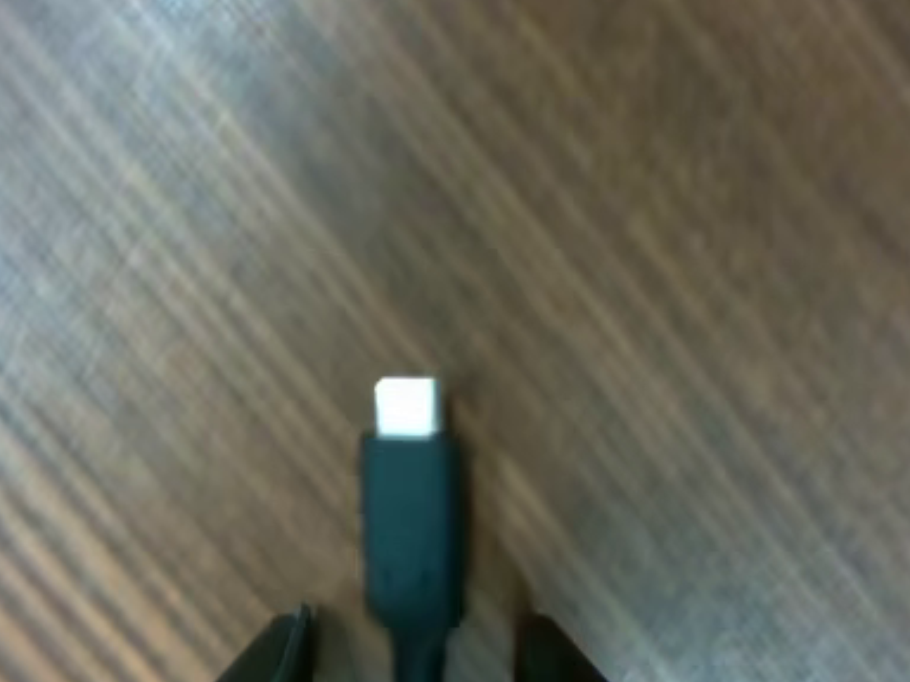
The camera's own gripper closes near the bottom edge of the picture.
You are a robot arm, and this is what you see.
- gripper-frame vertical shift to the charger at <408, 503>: up 2 centimeters
